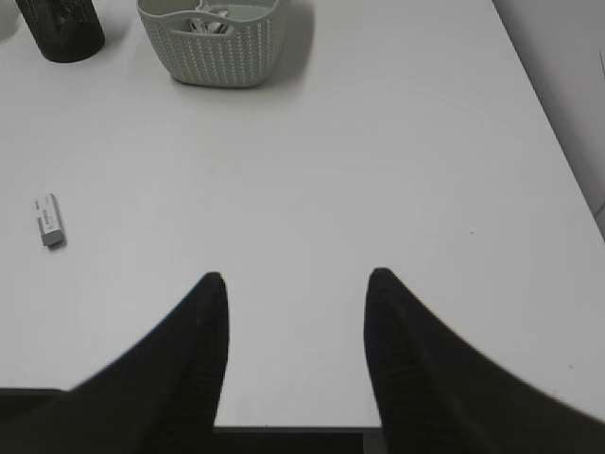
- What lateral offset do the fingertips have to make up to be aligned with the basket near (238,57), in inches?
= left: 2.2
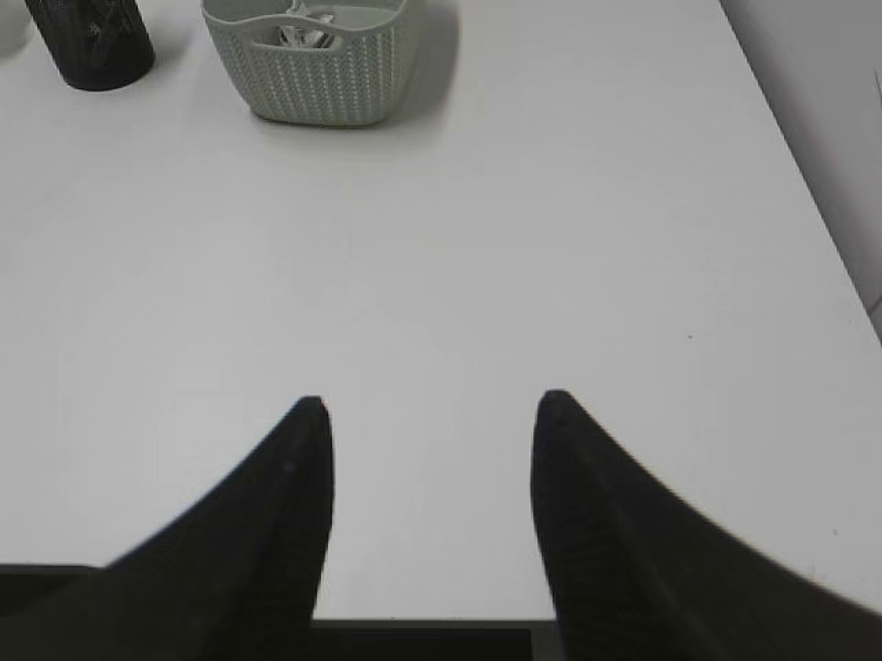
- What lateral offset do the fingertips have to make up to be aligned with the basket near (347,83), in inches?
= left: 2.2
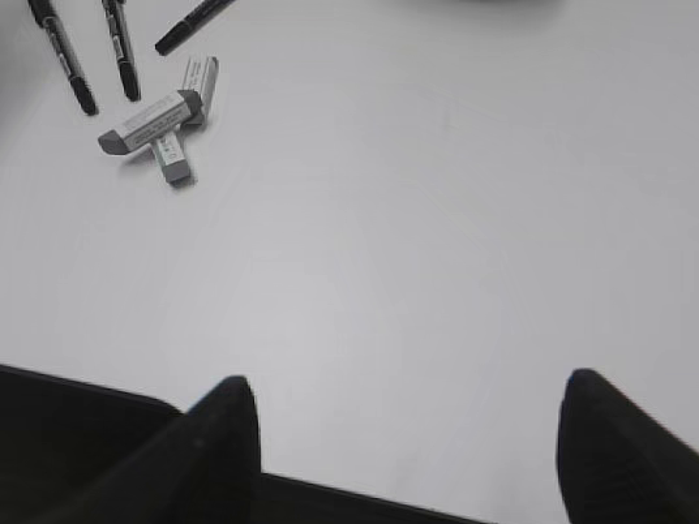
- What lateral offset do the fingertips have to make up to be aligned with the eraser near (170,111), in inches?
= left: 5.6
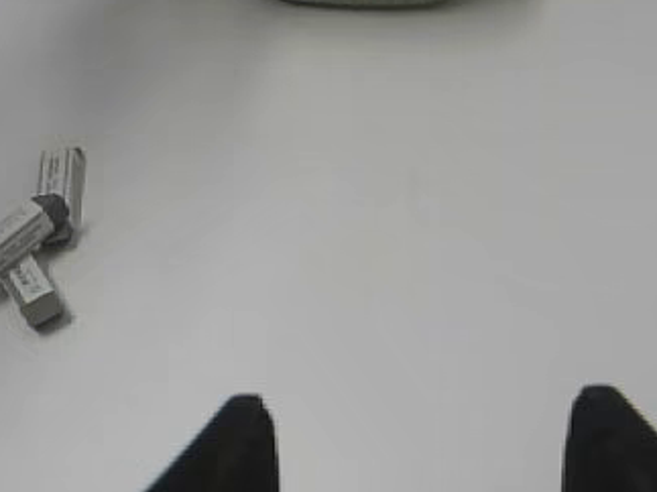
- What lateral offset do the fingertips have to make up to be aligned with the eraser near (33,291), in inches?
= left: 6.3
